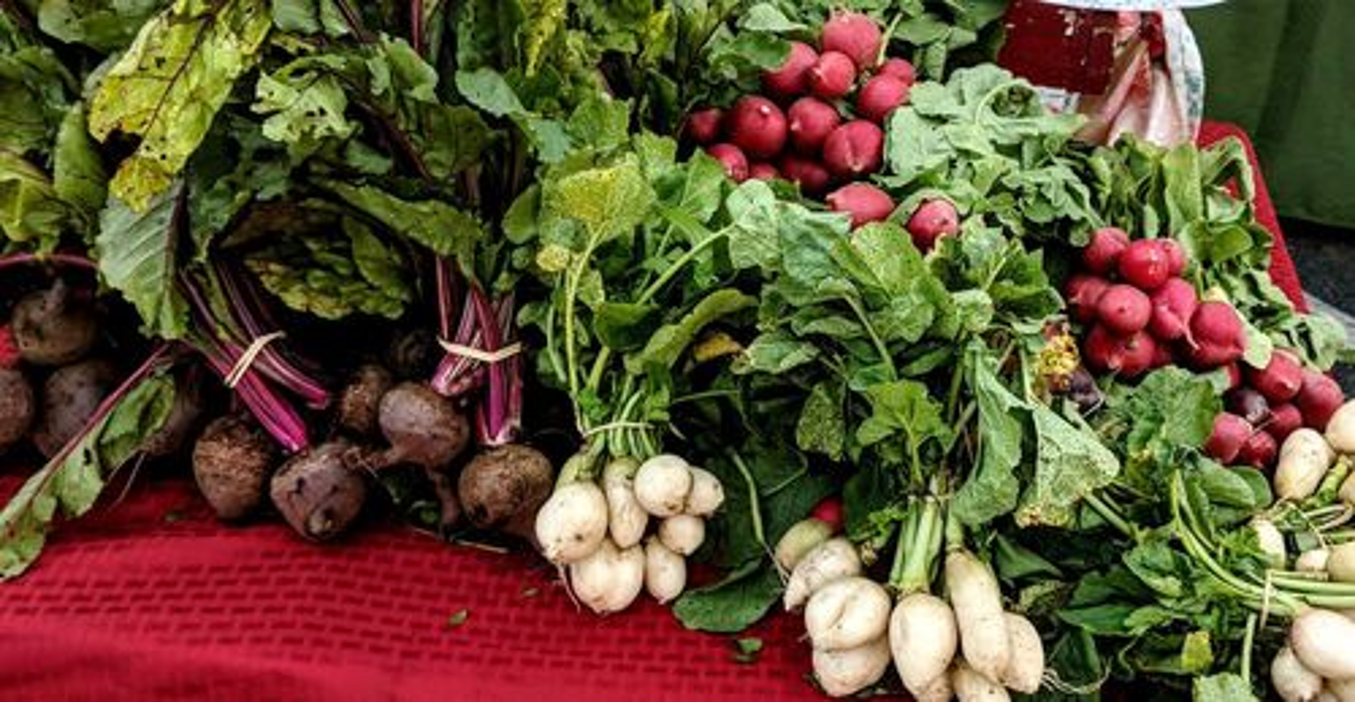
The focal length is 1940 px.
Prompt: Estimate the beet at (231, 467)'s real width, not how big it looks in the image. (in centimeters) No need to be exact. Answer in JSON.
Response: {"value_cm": 6}

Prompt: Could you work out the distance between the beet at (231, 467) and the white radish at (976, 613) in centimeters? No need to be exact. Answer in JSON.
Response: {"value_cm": 45}

